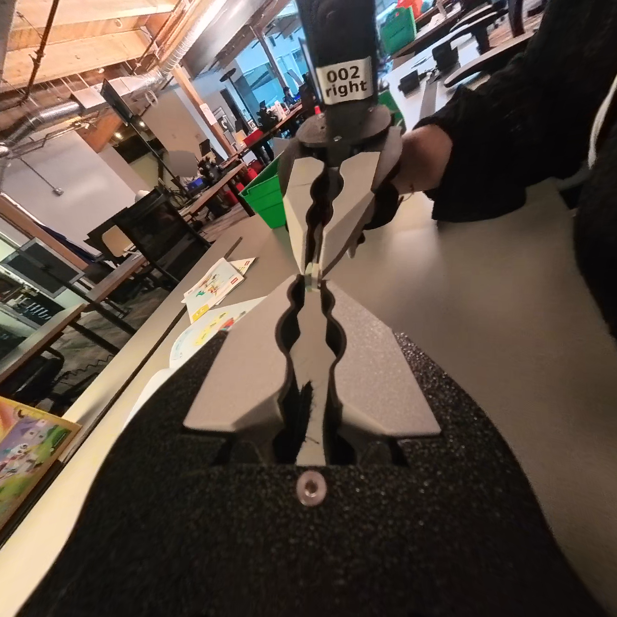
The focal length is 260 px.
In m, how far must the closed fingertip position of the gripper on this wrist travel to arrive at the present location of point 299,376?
0.130

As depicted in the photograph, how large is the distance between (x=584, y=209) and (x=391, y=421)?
0.217 meters

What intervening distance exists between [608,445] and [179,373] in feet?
0.629

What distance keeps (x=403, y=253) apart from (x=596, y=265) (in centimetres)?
15.7

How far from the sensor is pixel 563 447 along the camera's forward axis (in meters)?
0.130

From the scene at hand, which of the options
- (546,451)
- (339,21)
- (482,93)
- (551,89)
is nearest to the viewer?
(546,451)

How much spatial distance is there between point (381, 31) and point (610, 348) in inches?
163.51

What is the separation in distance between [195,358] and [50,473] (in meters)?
0.495

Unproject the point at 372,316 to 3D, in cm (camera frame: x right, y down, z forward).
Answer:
(2.6, 0.3, 10.4)

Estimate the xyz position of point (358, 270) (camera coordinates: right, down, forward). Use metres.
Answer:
(0.063, -0.048, 0.322)

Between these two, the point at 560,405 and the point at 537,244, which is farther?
the point at 537,244

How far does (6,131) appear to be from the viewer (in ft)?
13.655

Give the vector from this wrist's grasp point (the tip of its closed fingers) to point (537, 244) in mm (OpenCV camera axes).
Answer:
(191, -39, 65)

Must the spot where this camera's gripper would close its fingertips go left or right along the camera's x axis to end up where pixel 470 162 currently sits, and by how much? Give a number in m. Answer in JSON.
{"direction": "right", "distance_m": 0.163}

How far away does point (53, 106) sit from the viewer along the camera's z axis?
4257 mm

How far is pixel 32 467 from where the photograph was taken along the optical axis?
368 mm

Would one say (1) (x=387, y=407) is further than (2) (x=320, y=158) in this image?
No

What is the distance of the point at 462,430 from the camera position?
64 millimetres

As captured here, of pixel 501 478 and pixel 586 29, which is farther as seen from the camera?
pixel 586 29

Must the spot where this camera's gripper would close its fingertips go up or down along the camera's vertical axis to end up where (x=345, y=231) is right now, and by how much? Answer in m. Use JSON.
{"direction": "up", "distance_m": 0.031}

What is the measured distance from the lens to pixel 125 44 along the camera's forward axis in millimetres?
4967

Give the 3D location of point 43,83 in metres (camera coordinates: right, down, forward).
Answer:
(-4.380, -3.722, 4.274)

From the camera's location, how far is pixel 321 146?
0.196 meters

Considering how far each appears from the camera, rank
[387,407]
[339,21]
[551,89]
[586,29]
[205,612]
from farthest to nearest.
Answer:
[551,89], [586,29], [339,21], [387,407], [205,612]

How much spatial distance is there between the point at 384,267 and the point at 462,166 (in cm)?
12.5

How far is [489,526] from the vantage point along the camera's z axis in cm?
4.5

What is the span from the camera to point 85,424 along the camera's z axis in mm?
418
